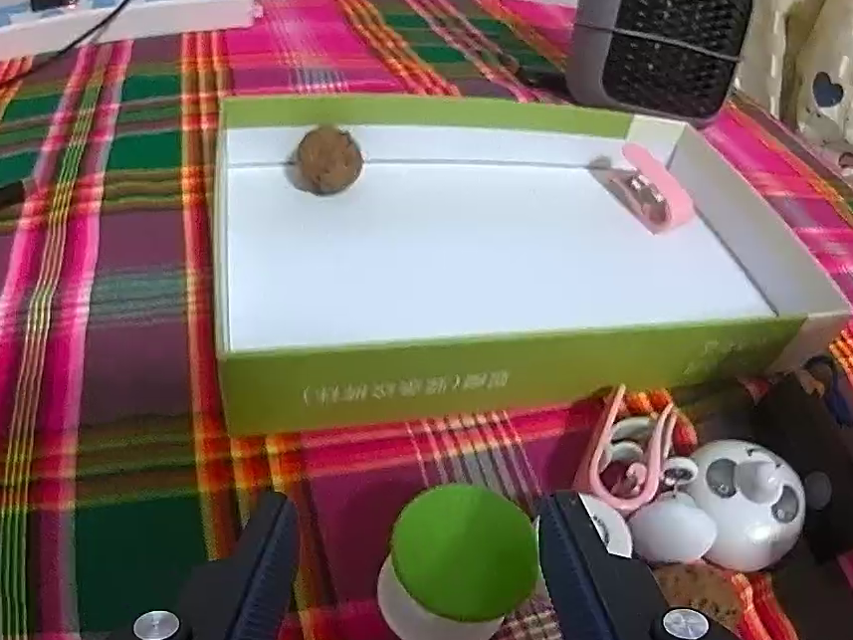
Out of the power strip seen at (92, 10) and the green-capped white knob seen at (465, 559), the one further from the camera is the power strip.
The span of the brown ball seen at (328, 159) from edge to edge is 30 millimeters.
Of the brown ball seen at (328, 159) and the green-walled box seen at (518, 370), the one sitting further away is the brown ball.
